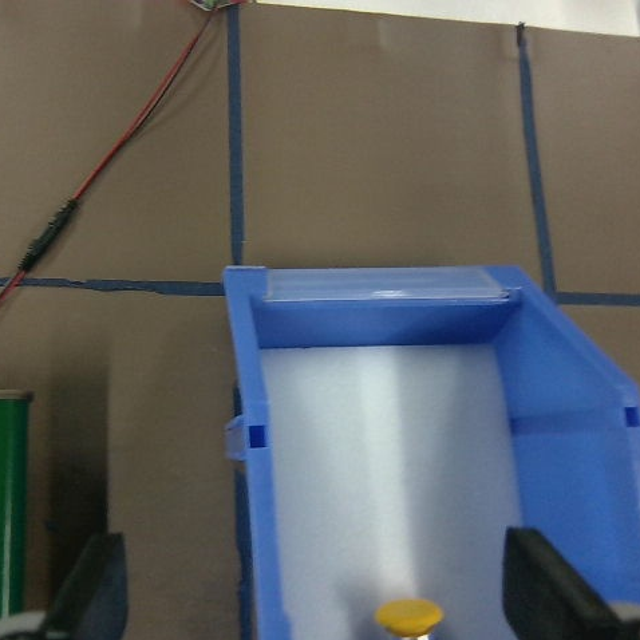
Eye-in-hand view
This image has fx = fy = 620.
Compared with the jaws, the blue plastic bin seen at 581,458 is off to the right.
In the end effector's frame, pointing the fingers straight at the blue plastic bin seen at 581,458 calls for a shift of 6.4 inches right and 1.5 inches down.
